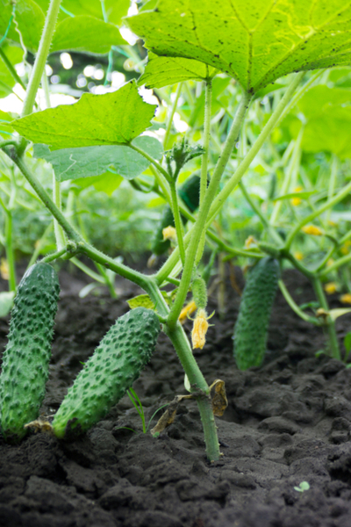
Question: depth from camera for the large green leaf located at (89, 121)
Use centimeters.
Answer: 40.8 centimeters

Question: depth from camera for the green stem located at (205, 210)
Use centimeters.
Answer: 40.0 centimeters

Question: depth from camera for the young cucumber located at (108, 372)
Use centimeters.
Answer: 40.0 centimeters

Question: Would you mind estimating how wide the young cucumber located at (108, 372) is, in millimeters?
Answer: 33 millimeters

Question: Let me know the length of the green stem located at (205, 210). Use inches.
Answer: 6.4 inches

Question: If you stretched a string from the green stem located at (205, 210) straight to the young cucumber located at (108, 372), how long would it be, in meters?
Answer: 0.125 meters

